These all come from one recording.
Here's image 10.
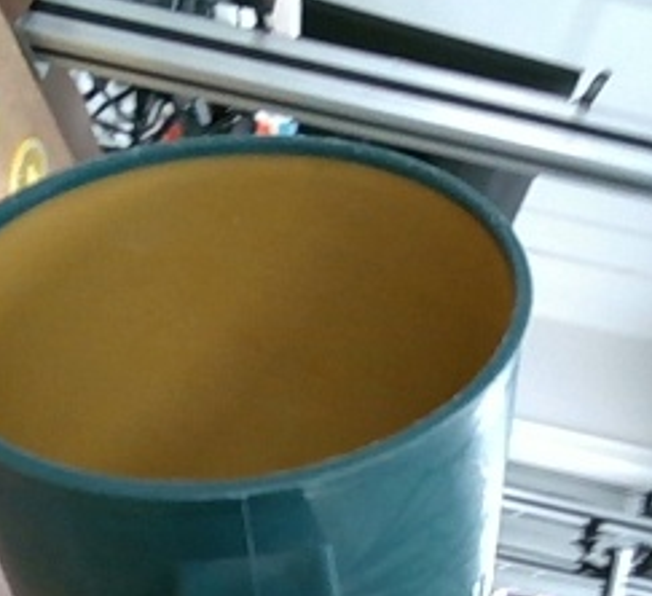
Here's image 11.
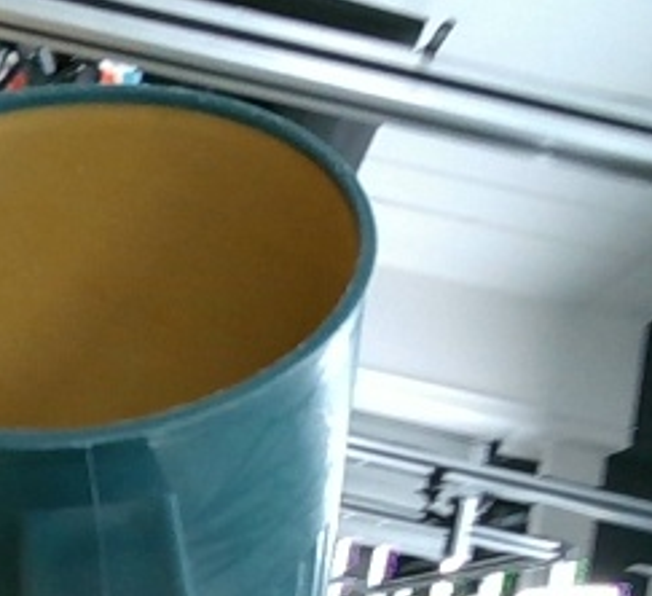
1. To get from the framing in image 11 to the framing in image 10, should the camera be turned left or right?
left
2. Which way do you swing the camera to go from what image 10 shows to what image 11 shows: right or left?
right
